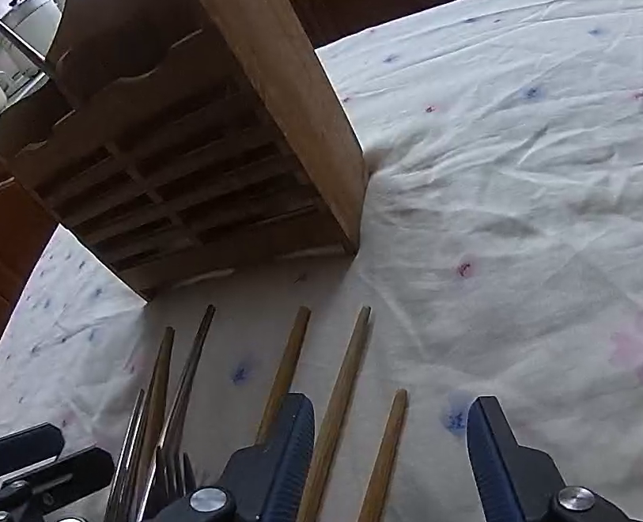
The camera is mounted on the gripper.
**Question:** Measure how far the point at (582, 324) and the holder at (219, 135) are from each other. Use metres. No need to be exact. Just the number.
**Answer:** 0.15

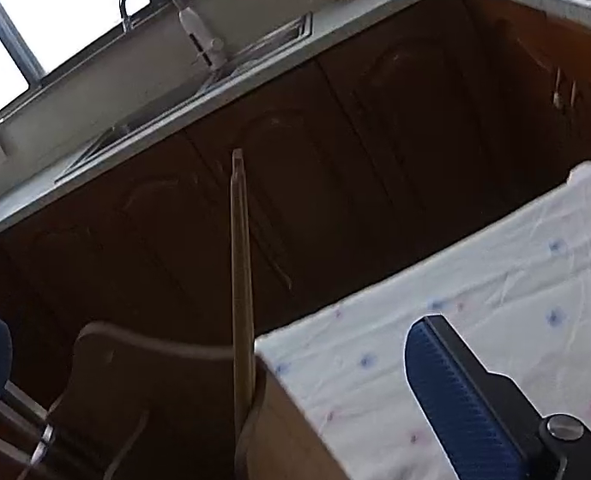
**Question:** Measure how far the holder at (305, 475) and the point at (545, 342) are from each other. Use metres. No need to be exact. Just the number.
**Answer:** 0.19

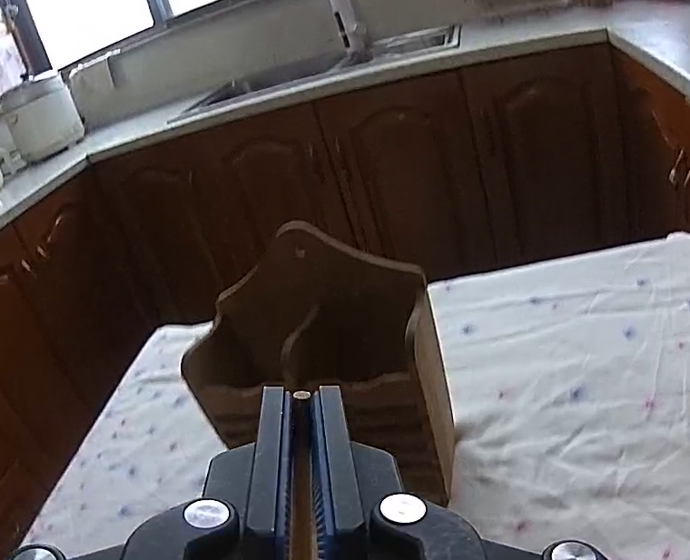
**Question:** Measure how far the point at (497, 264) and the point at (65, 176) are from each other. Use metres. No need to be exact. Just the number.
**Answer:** 1.20

